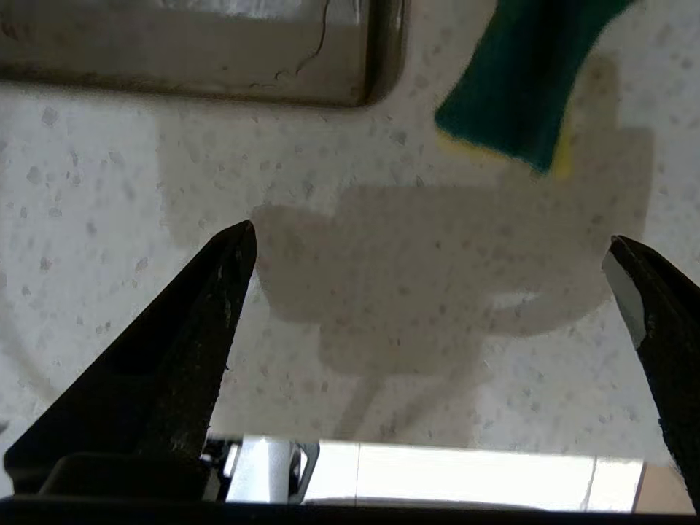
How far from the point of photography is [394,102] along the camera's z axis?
0.405 ft

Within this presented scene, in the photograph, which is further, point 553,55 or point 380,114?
point 380,114

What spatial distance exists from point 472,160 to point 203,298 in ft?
0.255

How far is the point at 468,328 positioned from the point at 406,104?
66mm

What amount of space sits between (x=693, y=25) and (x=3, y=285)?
20.2 cm

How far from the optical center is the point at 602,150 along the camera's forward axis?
122 mm

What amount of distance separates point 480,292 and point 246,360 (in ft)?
0.236

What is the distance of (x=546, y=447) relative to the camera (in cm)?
14.4

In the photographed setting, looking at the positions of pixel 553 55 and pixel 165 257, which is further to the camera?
pixel 165 257

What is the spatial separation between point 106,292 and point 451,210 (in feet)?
0.334

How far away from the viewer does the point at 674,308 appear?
88 millimetres

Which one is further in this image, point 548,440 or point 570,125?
point 548,440

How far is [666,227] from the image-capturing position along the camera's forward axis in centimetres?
12.5

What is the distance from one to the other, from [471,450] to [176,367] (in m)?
0.103

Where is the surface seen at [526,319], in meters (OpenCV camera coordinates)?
(0.052, 0.017, 0.135)

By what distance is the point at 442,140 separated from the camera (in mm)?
125

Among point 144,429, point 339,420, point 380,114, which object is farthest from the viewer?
point 339,420

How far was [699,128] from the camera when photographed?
119 mm

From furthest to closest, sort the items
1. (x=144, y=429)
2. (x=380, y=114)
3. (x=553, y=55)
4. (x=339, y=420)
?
(x=339, y=420) → (x=380, y=114) → (x=553, y=55) → (x=144, y=429)

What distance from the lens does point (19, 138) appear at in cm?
13.2

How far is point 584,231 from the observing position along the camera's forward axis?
0.127 m

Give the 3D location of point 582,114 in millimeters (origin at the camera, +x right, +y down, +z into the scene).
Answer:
(62, -40, 120)

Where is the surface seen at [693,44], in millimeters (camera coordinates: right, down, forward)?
(90, -57, 115)
